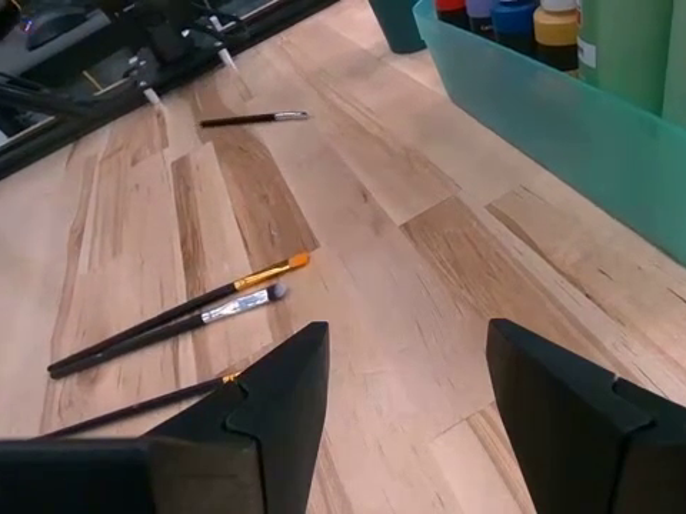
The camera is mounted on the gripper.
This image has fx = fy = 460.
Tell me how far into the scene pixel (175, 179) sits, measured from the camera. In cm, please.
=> Pixel (175, 179) sits about 42.2 cm away.
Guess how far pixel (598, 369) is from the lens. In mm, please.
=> Estimated at 75 mm.
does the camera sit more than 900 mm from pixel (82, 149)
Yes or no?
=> No
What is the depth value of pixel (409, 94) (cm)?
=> Depth: 36.8 cm.
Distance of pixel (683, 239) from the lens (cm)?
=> Approximately 16.9 cm.
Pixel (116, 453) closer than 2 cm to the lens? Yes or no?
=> No
